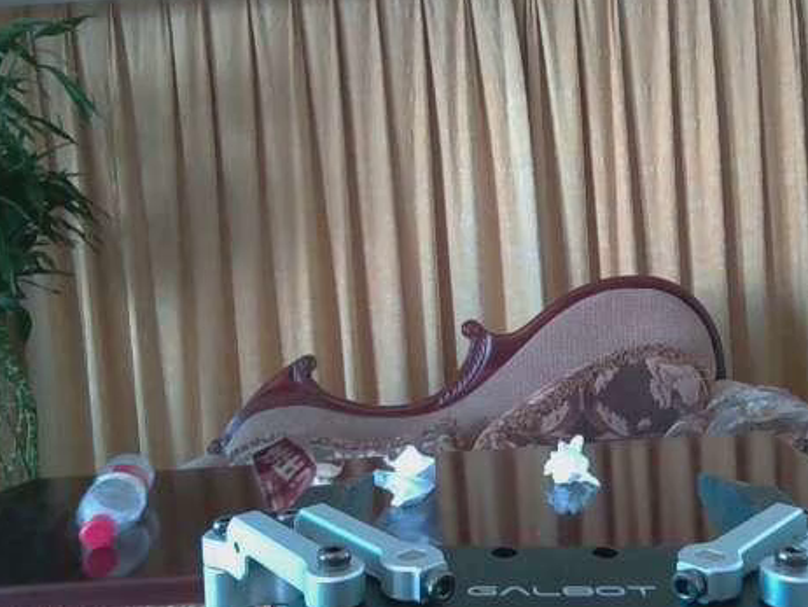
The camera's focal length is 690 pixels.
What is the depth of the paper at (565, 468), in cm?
87.8
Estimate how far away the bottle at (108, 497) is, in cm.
78.5
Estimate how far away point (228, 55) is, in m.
2.757
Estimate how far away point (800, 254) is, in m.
2.781
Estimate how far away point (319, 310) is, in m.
2.803
